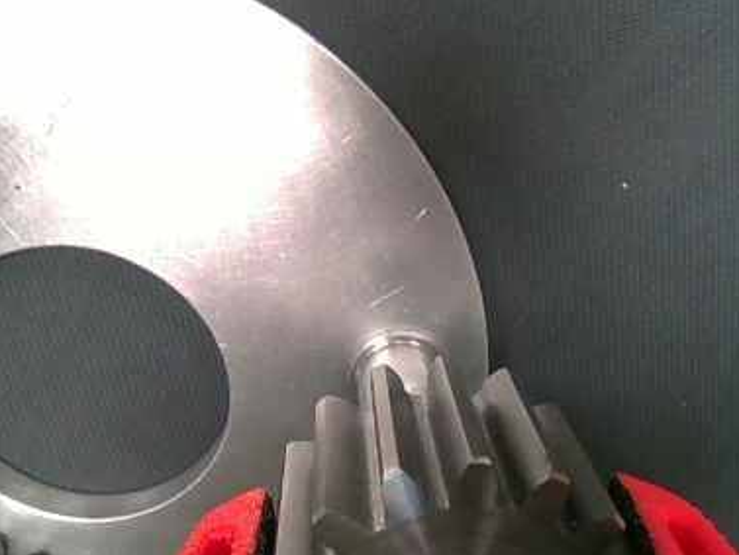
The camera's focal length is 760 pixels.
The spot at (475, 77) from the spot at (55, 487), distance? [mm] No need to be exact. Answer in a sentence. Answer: Going straight from the spot at (475, 77) to the spot at (55, 487) covers 105 mm.
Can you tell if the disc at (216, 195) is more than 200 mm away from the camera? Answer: no
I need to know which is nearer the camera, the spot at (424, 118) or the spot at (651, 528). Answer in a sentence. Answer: In the depth comparison of the spot at (424, 118) and the spot at (651, 528), the closer one is the spot at (651, 528).
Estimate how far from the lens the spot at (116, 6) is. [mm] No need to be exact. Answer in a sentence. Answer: Along the camera's viewing axis, the spot at (116, 6) is 108 mm out.
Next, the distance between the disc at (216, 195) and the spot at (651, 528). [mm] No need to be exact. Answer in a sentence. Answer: Between the disc at (216, 195) and the spot at (651, 528), the distance is 77 mm.
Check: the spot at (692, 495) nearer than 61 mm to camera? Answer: no
